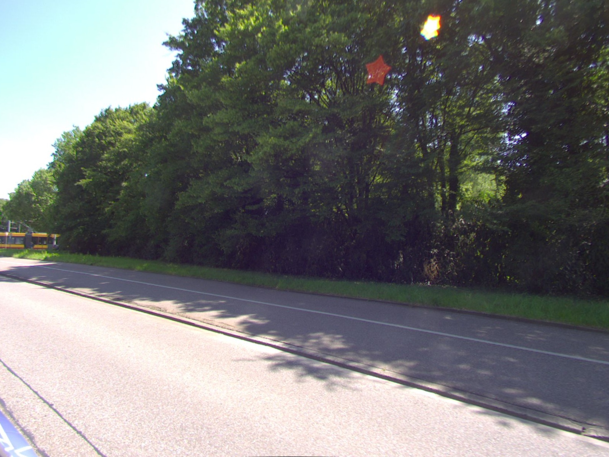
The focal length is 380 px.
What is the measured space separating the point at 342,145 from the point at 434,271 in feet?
21.4

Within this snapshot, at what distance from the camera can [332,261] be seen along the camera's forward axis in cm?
1761

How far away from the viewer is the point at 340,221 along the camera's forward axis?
21.4m

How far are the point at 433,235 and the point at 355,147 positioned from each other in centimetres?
596

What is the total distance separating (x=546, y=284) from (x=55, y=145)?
210ft

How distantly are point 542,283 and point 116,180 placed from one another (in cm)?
3668

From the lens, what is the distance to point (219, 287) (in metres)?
12.0

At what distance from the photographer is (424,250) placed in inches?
634

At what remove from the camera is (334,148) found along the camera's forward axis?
508 inches

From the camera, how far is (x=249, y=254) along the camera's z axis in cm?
2152

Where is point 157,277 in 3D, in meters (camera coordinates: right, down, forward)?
(-5.78, 1.89, 14.80)

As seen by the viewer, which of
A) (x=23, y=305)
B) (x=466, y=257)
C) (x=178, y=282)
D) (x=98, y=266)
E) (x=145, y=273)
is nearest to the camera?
(x=23, y=305)

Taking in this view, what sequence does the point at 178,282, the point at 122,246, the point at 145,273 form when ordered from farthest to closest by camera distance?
the point at 122,246, the point at 145,273, the point at 178,282

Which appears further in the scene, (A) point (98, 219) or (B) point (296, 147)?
(A) point (98, 219)

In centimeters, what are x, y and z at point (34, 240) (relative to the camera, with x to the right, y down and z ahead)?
(-5336, 227, 7337)

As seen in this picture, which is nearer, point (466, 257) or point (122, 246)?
point (466, 257)

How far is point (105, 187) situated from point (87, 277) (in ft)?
81.2

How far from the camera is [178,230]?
82.0 feet

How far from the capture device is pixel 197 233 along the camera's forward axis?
2255cm

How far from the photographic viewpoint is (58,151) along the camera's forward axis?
182ft

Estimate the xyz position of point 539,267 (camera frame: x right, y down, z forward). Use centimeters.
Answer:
(757, 124, 1249)

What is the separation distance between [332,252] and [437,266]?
4.47 metres

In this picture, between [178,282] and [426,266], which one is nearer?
[178,282]
